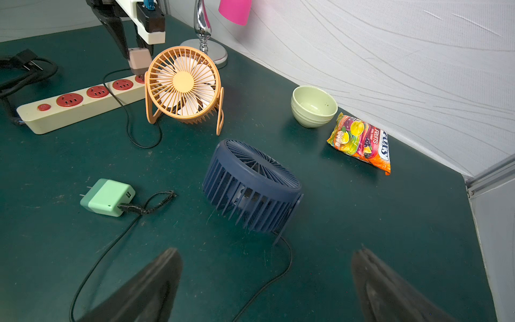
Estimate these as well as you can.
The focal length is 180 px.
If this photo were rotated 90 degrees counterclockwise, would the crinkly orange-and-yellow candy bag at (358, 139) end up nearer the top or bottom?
top
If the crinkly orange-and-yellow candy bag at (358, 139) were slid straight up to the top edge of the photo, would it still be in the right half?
yes
